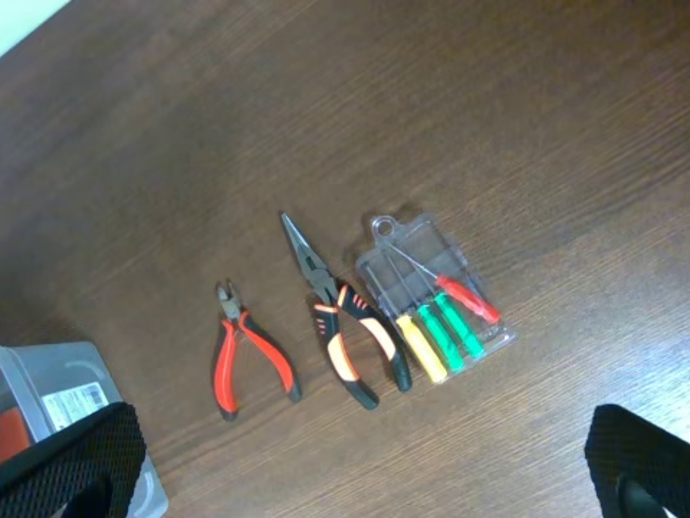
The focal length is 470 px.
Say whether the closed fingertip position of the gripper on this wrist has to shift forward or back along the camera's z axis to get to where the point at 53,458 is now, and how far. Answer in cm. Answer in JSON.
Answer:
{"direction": "back", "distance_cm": 2.3}

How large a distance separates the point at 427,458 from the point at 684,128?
0.309 meters

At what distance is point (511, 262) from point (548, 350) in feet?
0.230

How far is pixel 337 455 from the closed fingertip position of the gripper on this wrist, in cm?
30.1

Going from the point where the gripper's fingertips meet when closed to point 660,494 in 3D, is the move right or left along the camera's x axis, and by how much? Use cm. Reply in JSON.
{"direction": "right", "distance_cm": 4.6}

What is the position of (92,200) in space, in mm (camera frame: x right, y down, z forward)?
(-226, -52, 426)

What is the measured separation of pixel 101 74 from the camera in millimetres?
429

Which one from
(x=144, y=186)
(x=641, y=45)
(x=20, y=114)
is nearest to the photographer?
(x=641, y=45)

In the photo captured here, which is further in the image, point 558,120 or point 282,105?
point 282,105

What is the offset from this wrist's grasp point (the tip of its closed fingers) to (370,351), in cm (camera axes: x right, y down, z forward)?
(1.7, 3.8, 27.3)

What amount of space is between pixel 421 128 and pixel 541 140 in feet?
0.298

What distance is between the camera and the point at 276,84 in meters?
0.393

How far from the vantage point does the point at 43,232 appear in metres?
0.435

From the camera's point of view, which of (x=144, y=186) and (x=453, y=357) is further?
(x=144, y=186)

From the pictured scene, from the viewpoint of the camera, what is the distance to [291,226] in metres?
0.382

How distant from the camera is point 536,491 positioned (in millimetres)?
337

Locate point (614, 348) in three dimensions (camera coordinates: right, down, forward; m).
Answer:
(0.196, 0.065, 0.330)

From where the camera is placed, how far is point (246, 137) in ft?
1.302

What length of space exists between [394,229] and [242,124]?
0.159 m

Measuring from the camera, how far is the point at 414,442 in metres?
0.358

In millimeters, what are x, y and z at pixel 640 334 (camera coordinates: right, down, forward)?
(213, 54, 326)

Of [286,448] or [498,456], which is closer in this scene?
[498,456]

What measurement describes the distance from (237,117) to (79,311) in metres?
0.224

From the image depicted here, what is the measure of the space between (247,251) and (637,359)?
0.309 meters

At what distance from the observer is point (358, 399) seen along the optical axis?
1.196ft

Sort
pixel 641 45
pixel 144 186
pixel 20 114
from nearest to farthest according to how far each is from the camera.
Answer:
pixel 641 45
pixel 144 186
pixel 20 114

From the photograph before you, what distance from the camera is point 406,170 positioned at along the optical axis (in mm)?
367
